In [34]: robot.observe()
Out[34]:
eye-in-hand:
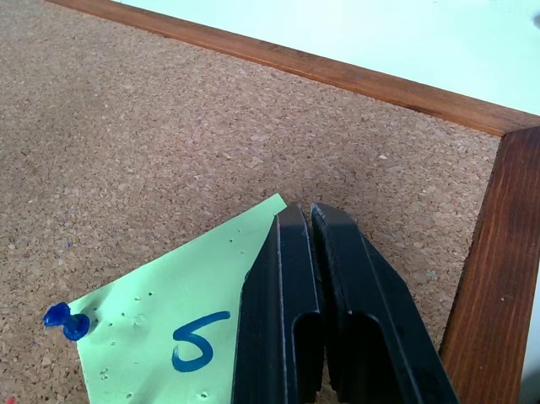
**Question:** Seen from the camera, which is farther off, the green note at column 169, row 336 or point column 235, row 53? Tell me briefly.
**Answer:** Point column 235, row 53 sits farther back.

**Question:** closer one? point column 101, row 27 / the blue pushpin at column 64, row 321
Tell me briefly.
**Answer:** The blue pushpin at column 64, row 321 is nearer.

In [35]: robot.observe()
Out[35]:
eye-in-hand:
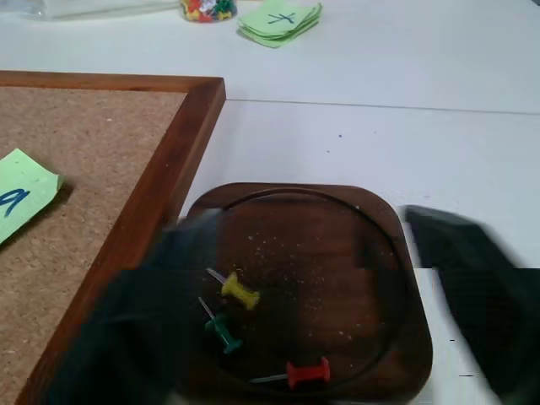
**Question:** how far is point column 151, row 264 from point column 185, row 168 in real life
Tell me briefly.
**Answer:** My estimate is 10.2 centimetres.

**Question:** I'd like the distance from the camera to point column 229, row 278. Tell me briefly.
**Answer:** Somewhere near 13.0 centimetres.

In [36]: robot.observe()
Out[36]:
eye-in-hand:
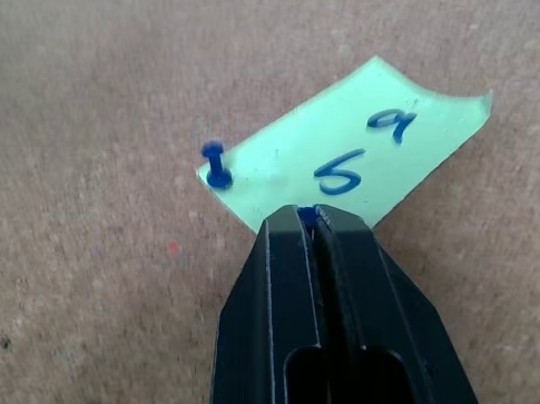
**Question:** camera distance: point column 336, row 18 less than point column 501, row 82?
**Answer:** No

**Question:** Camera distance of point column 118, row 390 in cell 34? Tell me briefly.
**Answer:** It's about 9.0 centimetres away.

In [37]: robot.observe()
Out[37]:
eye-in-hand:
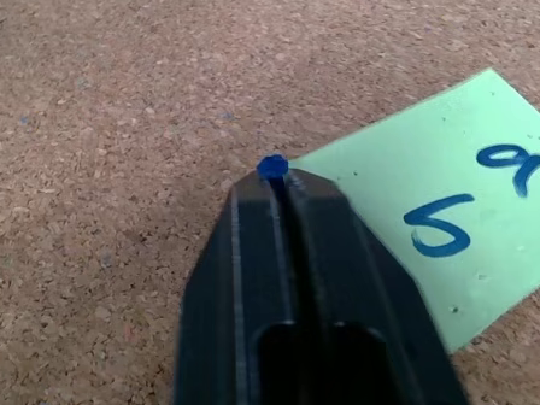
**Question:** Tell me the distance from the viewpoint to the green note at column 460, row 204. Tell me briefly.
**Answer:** I'd estimate 11.0 centimetres.

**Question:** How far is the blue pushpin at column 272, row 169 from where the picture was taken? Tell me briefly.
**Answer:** 10.3 centimetres, roughly.

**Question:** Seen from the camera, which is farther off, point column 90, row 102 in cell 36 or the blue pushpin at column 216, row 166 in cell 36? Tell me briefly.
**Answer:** Farther: point column 90, row 102 in cell 36

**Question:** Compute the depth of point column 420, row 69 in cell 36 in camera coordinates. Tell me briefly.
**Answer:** Point column 420, row 69 in cell 36 sits about 16.0 centimetres away.

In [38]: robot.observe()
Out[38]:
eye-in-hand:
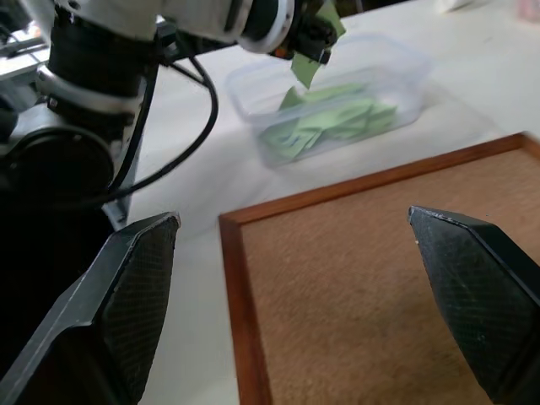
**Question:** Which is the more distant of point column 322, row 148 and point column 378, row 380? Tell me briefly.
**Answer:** It would be point column 322, row 148.

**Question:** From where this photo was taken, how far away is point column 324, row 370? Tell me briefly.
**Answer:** Close to 18.8 centimetres.

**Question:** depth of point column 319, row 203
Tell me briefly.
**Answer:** Point column 319, row 203 sits about 28.5 centimetres away.

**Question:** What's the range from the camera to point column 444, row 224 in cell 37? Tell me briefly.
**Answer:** It's roughly 10.7 centimetres from the lens.

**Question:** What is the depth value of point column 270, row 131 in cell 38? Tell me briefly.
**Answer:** 39.1 centimetres from the camera.

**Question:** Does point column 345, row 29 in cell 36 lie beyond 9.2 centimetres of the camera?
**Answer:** Yes

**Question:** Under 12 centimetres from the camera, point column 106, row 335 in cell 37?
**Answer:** Yes

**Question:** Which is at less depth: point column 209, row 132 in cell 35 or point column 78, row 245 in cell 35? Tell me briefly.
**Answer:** Point column 78, row 245 in cell 35, I think.

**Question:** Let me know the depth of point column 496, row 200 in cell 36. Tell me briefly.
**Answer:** It's 11.6 centimetres away.

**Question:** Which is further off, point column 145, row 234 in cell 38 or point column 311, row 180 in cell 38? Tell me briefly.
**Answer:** Point column 311, row 180 in cell 38 is further.

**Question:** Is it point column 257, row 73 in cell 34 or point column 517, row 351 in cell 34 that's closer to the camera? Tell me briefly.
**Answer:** It's point column 517, row 351 in cell 34.

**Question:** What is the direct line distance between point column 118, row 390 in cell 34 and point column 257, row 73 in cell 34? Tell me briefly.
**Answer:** Just about 15.2 centimetres.

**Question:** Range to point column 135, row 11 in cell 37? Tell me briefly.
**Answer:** I'd estimate 15.0 centimetres.

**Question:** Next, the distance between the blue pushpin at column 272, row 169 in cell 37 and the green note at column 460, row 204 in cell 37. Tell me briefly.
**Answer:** Approximately 4.3 centimetres.

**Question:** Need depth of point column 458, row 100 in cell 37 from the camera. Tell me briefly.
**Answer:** 13.0 centimetres, roughly.

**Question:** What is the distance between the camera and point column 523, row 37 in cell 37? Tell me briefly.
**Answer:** Looks like 14.9 centimetres.

